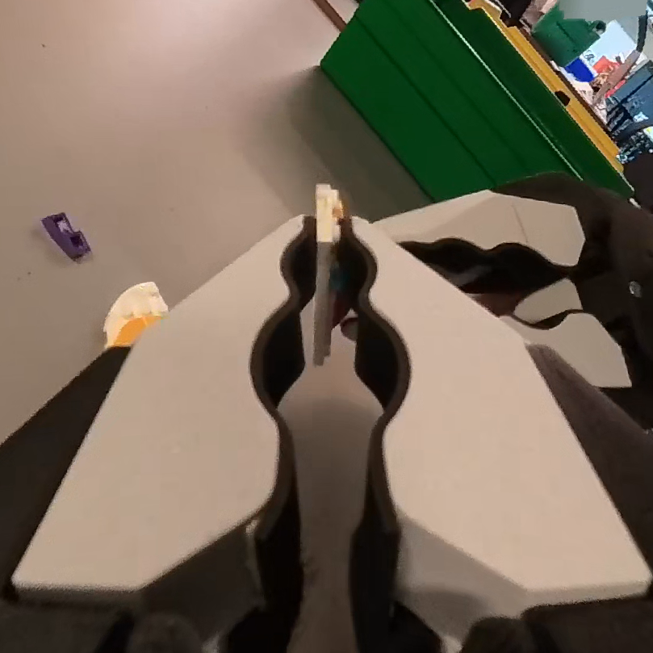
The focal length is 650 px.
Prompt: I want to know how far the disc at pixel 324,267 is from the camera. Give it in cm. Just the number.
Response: 13.2

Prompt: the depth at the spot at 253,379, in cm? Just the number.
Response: 9.0

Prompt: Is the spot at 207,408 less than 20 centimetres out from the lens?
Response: Yes.

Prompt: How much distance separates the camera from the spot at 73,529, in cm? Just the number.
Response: 7.1

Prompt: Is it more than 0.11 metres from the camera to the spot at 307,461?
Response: Yes.

